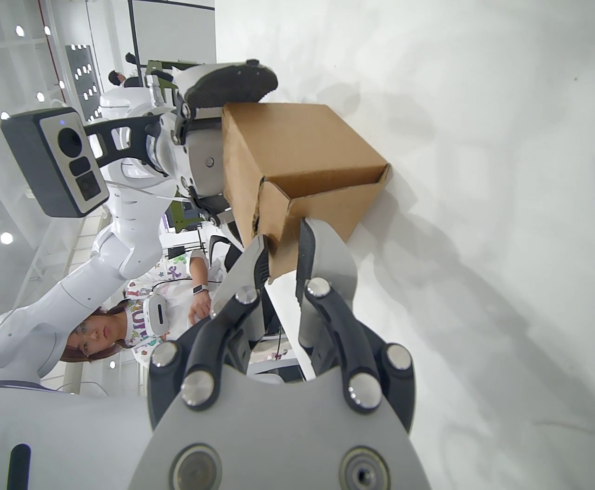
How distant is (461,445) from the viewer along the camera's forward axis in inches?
4.65

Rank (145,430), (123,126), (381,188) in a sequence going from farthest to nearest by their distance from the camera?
(145,430) → (123,126) → (381,188)

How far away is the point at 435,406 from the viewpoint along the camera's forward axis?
5.25 inches

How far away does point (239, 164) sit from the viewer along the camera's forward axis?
14.0 centimetres

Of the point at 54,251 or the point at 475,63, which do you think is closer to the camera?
the point at 475,63

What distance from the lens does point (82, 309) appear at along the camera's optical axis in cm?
42.7

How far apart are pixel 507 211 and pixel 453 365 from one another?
9.1cm

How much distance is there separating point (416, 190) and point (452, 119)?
0.125 feet

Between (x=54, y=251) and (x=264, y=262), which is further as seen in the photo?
(x=54, y=251)

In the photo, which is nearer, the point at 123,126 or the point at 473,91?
the point at 473,91

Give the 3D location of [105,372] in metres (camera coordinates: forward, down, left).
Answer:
(4.007, 2.655, 3.564)

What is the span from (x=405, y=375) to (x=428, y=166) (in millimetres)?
99

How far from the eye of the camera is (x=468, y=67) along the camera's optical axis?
0.277 ft

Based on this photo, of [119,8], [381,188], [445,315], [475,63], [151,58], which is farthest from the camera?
[119,8]

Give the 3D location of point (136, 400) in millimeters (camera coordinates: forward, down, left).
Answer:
(391, 311, 288)

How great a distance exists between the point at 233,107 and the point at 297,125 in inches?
1.72

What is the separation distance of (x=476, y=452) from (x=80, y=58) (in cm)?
815.4

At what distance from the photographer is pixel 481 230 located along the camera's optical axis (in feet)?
0.310

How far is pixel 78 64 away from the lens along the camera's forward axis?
4.768 m

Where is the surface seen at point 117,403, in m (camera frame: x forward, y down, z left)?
(0.359, 0.296, 0.301)

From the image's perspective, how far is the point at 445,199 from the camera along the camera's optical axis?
10.7cm

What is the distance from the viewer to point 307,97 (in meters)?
0.196

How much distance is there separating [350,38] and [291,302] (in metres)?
0.318
